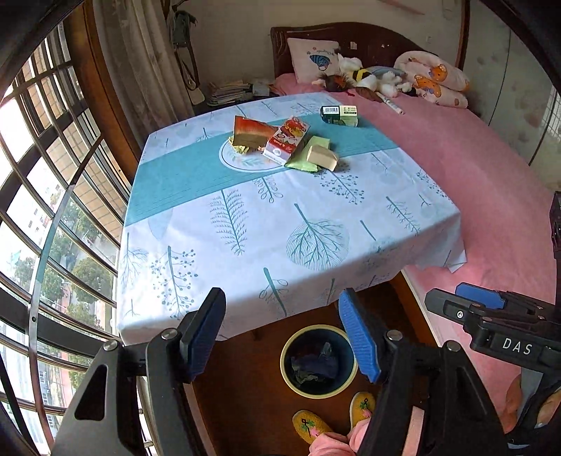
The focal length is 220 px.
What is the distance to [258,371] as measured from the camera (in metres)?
0.757

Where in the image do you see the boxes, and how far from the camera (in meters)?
[286,142], 0.392 meters

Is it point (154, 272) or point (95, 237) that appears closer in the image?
point (154, 272)

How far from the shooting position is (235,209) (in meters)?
0.358

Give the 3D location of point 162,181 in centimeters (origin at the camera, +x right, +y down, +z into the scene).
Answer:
(-26.4, -12.5, 42.5)

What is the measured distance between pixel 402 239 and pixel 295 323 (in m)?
0.681

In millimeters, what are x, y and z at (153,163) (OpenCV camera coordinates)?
(-330, -193, 475)

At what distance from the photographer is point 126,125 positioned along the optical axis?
2.153 ft

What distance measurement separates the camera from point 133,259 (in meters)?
0.315

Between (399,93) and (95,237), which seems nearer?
(95,237)

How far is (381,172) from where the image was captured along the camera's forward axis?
0.393 metres

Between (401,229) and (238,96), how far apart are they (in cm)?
123.1

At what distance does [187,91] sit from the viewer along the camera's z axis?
2.957ft

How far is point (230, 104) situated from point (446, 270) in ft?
4.329

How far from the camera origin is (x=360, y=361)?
75 millimetres

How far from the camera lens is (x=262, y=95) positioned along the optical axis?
1.106m

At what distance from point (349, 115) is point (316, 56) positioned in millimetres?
1019

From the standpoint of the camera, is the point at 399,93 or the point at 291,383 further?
the point at 399,93

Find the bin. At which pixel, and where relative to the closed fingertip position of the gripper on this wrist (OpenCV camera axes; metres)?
(318, 361), offset (0.145, 0.426, 0.567)
